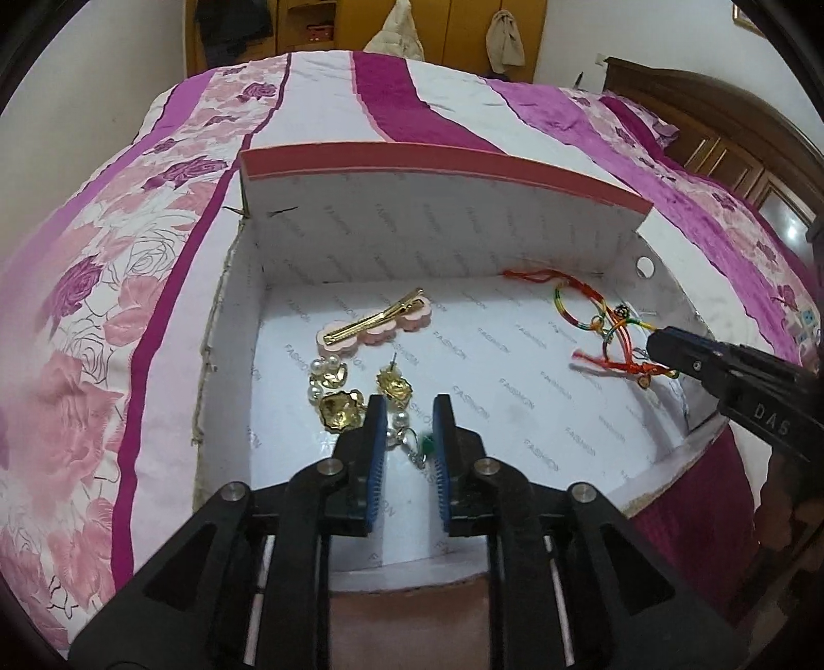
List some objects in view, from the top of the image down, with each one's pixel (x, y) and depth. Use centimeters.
1. white cardboard box: [330, 232], 16.2 cm
2. pink hair clip: [412, 313], 16.9 cm
3. gold pearl earring: [397, 390], 14.2 cm

